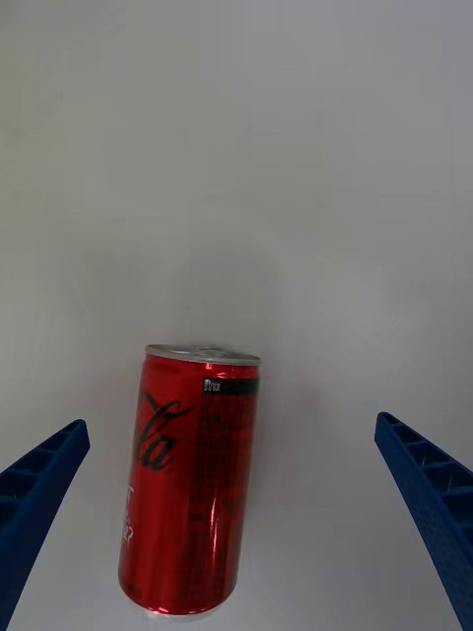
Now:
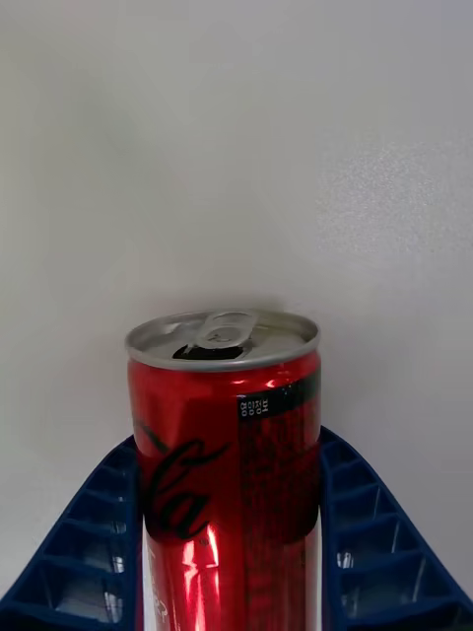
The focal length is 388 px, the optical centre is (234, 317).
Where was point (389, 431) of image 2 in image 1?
[314, 429]
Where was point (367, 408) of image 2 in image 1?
[296, 413]
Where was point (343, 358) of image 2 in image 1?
[276, 378]
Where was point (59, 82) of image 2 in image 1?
[96, 222]
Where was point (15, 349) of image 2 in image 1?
[58, 385]
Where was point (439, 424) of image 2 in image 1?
[348, 421]
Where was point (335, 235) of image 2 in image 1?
[262, 298]
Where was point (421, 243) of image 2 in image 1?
[315, 299]
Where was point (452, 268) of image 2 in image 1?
[338, 313]
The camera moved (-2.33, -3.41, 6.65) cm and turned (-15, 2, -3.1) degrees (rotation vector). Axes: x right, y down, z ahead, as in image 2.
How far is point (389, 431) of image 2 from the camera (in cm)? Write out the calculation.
Same point in image 1: (314, 429)
Lens distortion: small
Corrected for the turn = (314, 429) rotated by (15, -2, 3.1) degrees = (294, 328)
Parallax in y = 328 - 431 = -103 px
Pixels from centre = 328 - 317 = 11 px
Depth = (focal length × move down - pixels from centre × move ahead) / parallax = (388 × (-3.41) - 11 × 6.65) / (-103) = (-1323.08 - 73.15) / (-103) = -1396.23 / (-103) = 13.6 cm
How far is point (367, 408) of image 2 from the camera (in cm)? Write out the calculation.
Same point in image 1: (296, 413)
Lens distortion: small
Corrected for the turn = (296, 413) rotated by (15, -2, 3.1) degrees = (278, 312)
Parallax in y = 312 - 408 = -96 px
Pixels from centre = 312 - 317 = -5 px
Depth = (focal length × move down - pixels from centre × move ahead) / parallax = (388 × (-3.41) - (-5) × 6.65) / (-96) = (-1323.08 - (-33.25)) / (-96) = -1289.83 / (-96) = 13.4 cm
